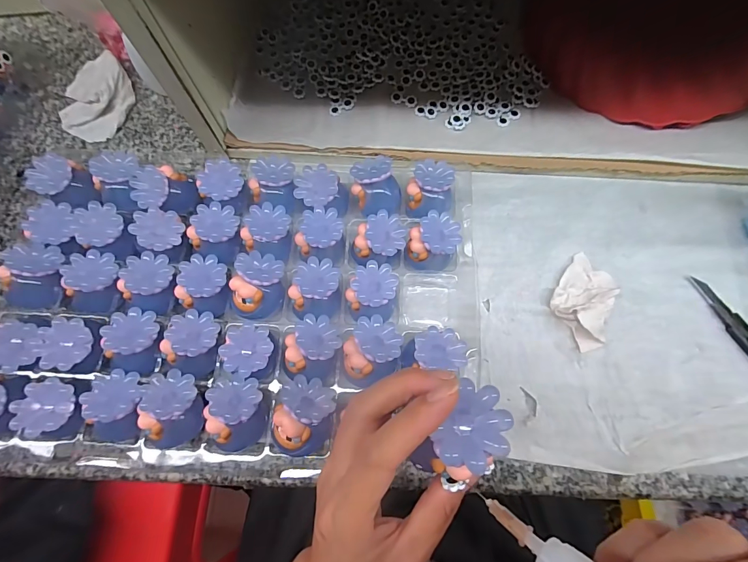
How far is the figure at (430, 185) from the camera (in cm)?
31.5
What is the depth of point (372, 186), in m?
0.291
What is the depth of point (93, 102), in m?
0.371
